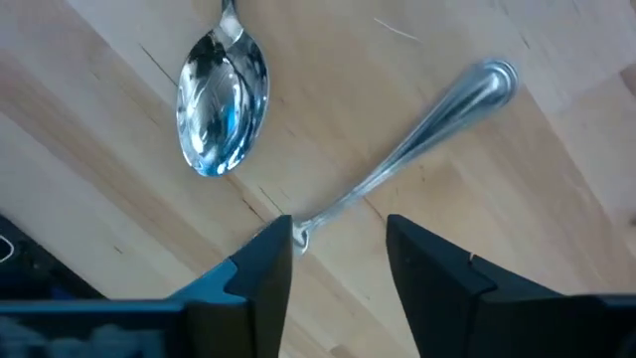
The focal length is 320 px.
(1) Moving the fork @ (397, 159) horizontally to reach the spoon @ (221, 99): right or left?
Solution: left
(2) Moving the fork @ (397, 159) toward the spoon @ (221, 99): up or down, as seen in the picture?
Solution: up
